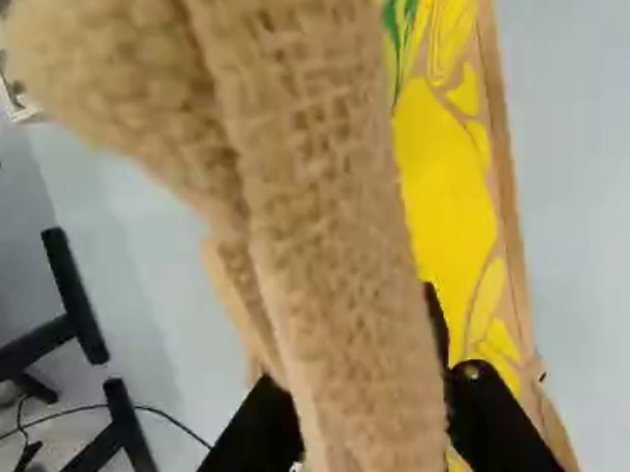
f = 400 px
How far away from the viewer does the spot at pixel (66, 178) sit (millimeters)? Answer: Roughly 1659 millimeters.
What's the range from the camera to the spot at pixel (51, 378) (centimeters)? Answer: It's roughly 200.9 centimeters from the lens.
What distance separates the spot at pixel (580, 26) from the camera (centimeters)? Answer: Approximately 100.0 centimeters.
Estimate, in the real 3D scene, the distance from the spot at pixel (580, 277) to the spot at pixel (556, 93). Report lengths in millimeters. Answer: Just about 606 millimeters.
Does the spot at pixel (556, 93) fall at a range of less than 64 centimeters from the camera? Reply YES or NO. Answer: NO
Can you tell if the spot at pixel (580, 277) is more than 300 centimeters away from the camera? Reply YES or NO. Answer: NO
